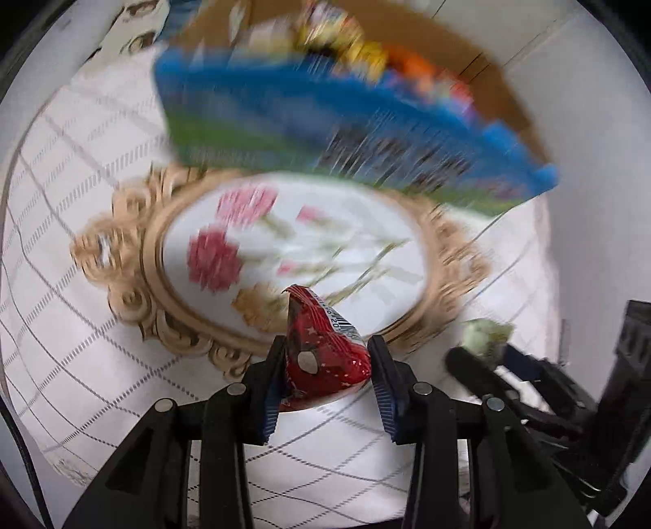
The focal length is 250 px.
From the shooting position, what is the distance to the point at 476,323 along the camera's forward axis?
0.178 meters

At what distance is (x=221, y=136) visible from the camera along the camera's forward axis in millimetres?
124

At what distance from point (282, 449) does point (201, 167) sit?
0.239 m

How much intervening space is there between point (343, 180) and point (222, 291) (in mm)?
125

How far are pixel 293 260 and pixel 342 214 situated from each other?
56mm

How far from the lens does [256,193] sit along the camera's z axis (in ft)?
0.601

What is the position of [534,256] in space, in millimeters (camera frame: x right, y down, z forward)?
(293, -25, 259)

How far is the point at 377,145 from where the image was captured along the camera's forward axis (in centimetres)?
13.7

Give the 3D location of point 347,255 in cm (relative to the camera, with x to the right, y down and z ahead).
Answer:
(1.7, -1.5, 19.9)

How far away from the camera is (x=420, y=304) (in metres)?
0.216

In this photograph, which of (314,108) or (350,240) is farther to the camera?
(350,240)

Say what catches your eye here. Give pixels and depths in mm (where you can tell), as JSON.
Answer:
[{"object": "red foil snack packet", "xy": [322, 346]}, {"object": "oval tray", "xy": [134, 265], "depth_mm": 152}]

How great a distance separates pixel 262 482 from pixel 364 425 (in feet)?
0.376

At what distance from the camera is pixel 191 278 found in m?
0.168

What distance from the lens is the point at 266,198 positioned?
185mm

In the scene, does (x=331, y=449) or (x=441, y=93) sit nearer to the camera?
(x=331, y=449)

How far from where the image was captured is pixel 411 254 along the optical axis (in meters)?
0.216

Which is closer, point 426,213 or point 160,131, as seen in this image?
point 160,131
